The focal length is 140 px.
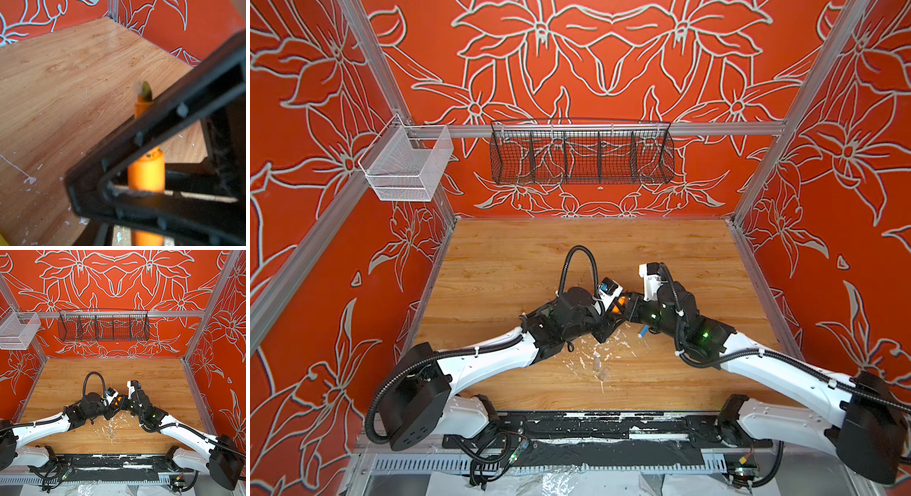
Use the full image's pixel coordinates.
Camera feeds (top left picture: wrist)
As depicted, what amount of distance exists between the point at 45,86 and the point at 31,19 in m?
0.263

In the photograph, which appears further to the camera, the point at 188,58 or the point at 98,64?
the point at 188,58

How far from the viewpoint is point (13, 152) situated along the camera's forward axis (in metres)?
0.272

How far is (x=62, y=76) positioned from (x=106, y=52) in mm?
170

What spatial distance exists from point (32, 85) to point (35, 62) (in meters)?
0.088

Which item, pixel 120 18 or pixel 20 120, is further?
pixel 120 18

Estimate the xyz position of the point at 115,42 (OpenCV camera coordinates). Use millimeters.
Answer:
(-24, -279, 509)

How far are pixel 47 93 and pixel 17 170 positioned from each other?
0.168 metres

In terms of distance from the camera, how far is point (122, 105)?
0.351m

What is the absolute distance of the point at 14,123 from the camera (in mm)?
303

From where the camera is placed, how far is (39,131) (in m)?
0.298

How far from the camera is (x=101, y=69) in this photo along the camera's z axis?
420mm

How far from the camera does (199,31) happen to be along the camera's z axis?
0.472 metres

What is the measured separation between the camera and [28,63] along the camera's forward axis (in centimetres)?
40.1

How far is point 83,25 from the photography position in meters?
0.551

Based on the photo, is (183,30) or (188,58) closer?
(183,30)

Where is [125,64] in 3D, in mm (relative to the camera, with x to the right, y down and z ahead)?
(11, -176, 442)

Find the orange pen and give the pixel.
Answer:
(146, 172)
